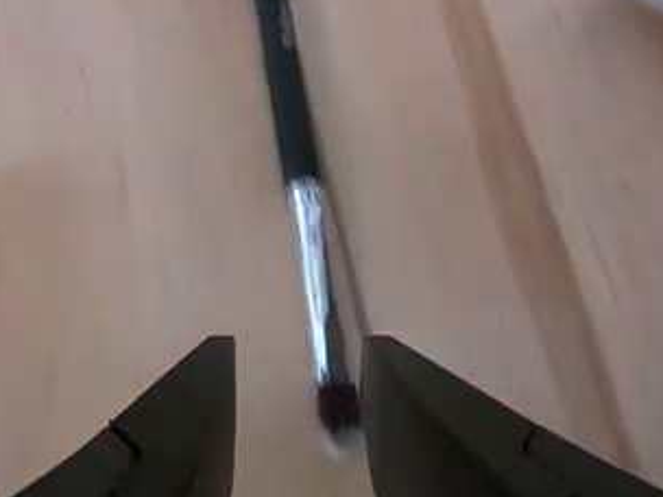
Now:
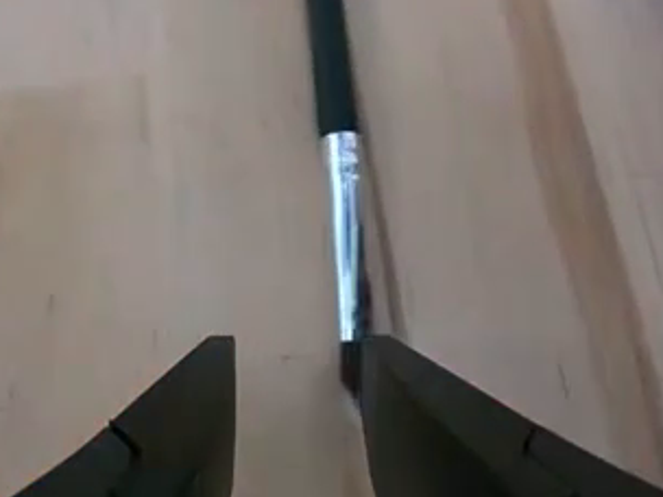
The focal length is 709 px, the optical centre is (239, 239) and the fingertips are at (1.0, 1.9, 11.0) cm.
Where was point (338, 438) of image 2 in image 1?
[319, 466]
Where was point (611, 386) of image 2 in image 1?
[571, 397]
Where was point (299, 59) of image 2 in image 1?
[261, 115]
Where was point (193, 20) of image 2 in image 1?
[159, 85]
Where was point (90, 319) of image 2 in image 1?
[85, 376]
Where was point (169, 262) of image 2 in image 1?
[153, 317]
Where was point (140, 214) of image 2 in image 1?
[124, 275]
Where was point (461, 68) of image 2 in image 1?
[413, 106]
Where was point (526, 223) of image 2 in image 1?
[484, 252]
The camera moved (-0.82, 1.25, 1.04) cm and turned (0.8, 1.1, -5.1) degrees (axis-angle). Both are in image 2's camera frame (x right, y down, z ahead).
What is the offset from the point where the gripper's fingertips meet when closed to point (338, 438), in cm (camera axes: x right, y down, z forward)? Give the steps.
Match in image 1: (319, 466)
Lens distortion: small
Corrected for the turn = (319, 466) rotated by (-0.8, -1.1, 5.1) degrees = (285, 482)
Parallax in x = 285 - 338 = -53 px
Pixels from centre = 285 - 239 = 46 px
Depth = (focal length * move right - pixels from centre * move ahead) / parallax = (709 * (-0.82) - 46 * 1.04) / (-53) = (-581.38 - 47.84) / (-53) = -629.22 / (-53) = 11.9 cm
Right of the camera = (x - centre x) * depth / focal length = (338 - 239) * 11.9 / 709 = 1.7 cm
Down from the camera = (y - centre y) * depth / focal length = (438 - 239) * 11.9 / 709 = 3.3 cm
Offset = (right, down, depth) - fingertips = (1.7, 3.3, 11.9) - (1.0, 1.9, 11.0) = (0.7, 1.4, 0.9) cm
Between the fingers? maybe
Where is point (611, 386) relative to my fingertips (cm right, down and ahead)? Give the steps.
Match in image 1: (571, 397)
Lens distortion: small
Corrected for the turn = (571, 397) rotated by (-0.8, -1.1, 5.1) degrees = (540, 434)
Parallax in x = 540 - 611 = -71 px
Pixels from centre = 540 - 239 = 301 px
Depth = (focal length * move right - pixels from centre * move ahead) / parallax = (709 * (-0.82) - 301 * 1.04) / (-71) = (-581.38 - 313.04) / (-71) = -894.42 / (-71) = 12.6 cm
Right of the camera = (x - centre x) * depth / focal length = (611 - 239) * 12.6 / 709 = 6.6 cm
Down from the camera = (y - centre y) * depth / focal length = (386 - 239) * 12.6 / 709 = 2.6 cm
Offset = (right, down, depth) - fingertips = (6.6, 2.6, 12.6) - (1.0, 1.9, 11.0) = (5.6, 0.7, 1.6) cm
Between the fingers? no
